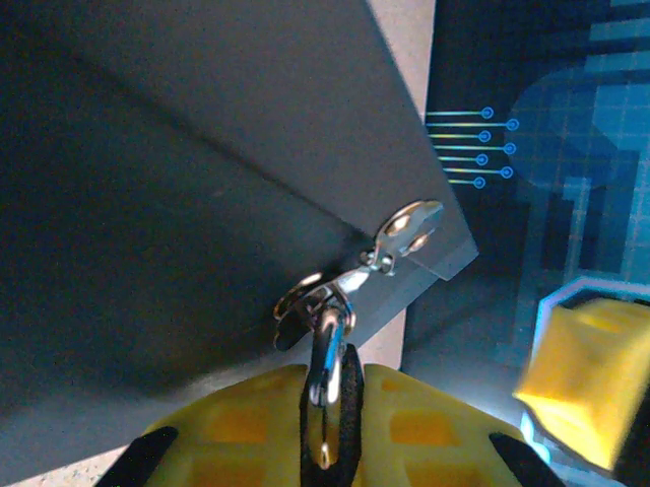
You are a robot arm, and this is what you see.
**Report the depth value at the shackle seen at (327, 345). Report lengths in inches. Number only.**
2.7

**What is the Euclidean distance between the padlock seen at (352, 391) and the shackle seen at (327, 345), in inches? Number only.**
0.4

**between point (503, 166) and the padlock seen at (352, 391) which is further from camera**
point (503, 166)

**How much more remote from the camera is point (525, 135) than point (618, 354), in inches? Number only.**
19.9

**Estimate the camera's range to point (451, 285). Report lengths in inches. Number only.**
26.4

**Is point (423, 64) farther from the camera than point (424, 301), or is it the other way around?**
point (424, 301)

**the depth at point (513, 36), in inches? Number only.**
24.2

